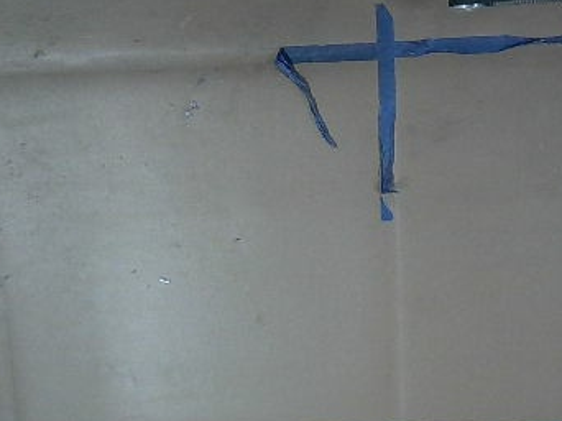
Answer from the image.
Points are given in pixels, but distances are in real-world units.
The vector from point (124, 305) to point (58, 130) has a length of 11.5 centimeters.
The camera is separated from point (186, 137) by 46.7 centimeters.
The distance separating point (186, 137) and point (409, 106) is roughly 13.6 centimeters.
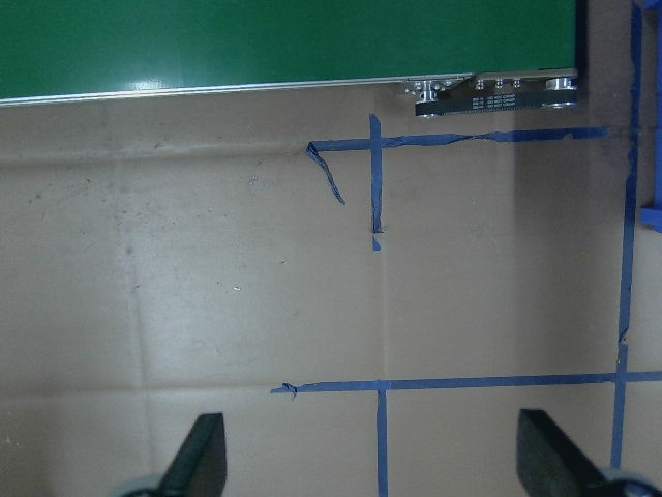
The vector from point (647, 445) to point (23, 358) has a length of 64.8 centimeters.
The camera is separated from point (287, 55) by 37.5 centimeters.
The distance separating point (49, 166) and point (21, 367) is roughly 21.1 centimeters.
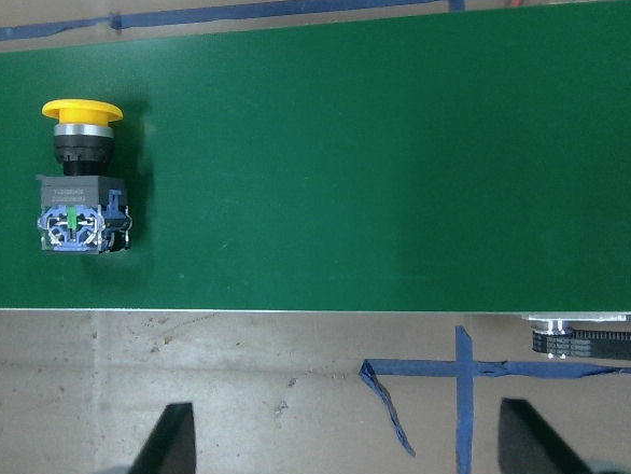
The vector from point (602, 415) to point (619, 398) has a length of 1.5 centimeters.
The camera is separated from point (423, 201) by 25.6 centimeters.
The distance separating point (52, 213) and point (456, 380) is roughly 25.5 centimeters.
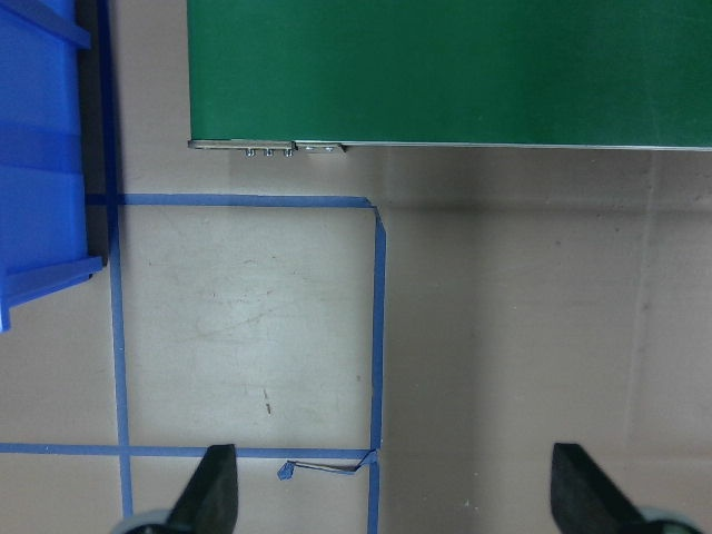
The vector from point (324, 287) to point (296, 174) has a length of 10.4 centimeters.
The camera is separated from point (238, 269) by 46.7 centimeters.
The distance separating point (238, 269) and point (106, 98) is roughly 18.5 centimeters.
